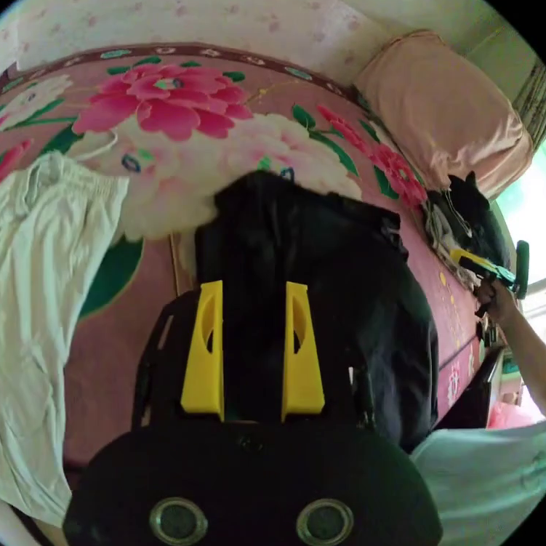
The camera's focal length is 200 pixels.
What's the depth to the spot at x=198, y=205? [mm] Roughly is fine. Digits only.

312

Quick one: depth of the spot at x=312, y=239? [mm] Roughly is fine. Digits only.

362

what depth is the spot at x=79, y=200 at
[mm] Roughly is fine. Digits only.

216

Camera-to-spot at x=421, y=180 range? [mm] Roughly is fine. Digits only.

847

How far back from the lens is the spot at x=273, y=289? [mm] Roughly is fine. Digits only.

302

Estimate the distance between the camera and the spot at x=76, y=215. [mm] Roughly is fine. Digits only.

211

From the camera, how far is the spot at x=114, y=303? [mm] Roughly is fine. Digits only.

210

